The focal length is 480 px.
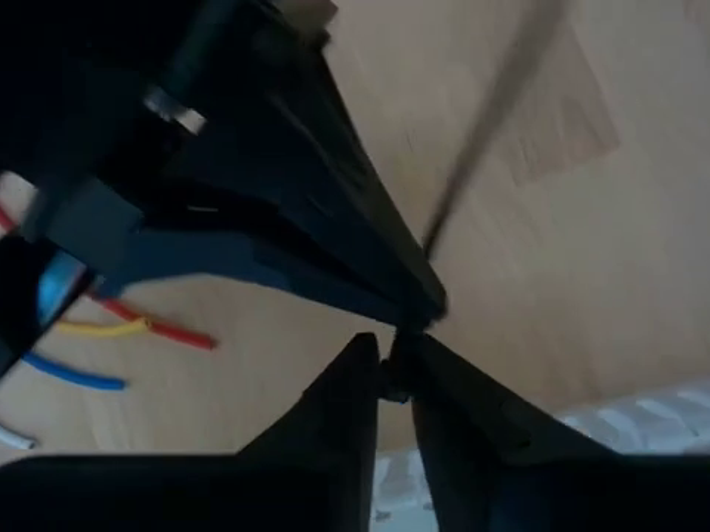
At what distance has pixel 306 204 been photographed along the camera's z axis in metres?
0.103

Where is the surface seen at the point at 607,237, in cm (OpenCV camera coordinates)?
(9.9, -1.1, 18.7)

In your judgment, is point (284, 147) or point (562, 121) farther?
point (562, 121)

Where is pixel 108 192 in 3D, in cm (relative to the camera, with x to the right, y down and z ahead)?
(-4.7, -1.4, 9.2)

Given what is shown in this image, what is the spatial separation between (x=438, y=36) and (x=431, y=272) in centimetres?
13.0

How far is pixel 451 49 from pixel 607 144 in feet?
0.243

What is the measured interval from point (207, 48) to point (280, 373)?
14.8 cm

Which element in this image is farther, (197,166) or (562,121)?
(562,121)

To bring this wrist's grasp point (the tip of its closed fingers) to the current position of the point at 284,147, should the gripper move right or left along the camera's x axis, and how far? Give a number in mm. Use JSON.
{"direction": "left", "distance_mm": 24}

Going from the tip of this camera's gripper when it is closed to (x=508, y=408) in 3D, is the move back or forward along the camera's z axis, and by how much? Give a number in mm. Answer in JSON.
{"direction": "back", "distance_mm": 40}

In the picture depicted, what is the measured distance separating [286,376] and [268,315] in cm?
2.7

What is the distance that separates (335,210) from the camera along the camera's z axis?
0.104m

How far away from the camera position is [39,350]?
8.77 inches

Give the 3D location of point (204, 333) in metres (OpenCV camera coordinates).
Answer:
(-0.066, 0.030, 0.211)

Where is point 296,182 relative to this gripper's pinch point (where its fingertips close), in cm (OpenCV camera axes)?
(-2.2, -3.7, -1.0)

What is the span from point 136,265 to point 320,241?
43mm

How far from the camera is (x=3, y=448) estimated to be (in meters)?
0.223

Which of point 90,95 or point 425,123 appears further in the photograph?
point 425,123

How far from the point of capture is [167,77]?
83 mm

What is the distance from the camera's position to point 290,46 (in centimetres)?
8.7

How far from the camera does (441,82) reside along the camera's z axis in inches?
7.92

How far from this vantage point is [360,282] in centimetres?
11.6

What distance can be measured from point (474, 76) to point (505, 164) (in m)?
0.040

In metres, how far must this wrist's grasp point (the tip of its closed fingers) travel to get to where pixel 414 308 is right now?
0.016

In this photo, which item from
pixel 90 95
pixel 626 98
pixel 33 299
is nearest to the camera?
pixel 90 95

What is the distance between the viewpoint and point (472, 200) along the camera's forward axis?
19.6cm

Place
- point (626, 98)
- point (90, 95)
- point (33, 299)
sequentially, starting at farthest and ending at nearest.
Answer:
point (626, 98) → point (33, 299) → point (90, 95)
